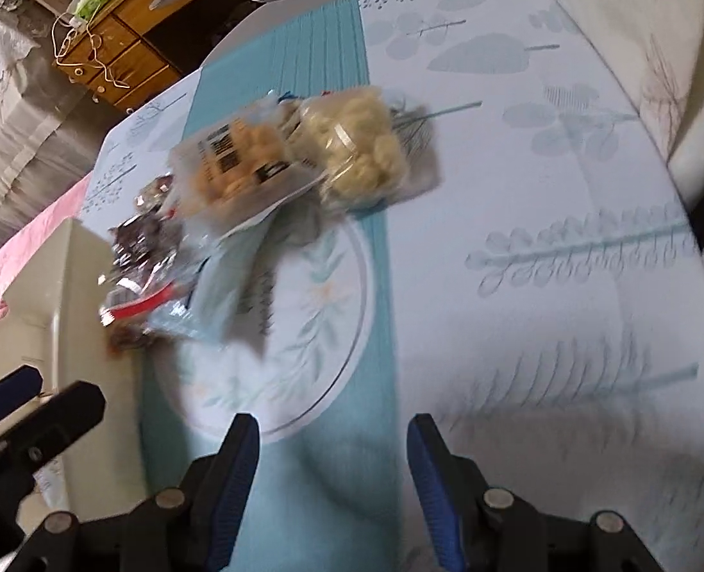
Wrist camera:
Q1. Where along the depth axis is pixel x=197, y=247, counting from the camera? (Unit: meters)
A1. Approximately 0.284 meters.

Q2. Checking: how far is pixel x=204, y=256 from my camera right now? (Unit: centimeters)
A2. Approximately 27.6 centimeters.

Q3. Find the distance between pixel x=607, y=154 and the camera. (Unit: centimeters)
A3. Approximately 21.6 centimeters.

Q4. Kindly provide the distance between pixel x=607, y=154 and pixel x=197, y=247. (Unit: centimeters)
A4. Approximately 30.5 centimeters.

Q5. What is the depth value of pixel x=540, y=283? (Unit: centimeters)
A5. Approximately 21.1 centimeters.

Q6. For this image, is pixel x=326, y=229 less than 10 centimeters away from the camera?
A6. Nope.

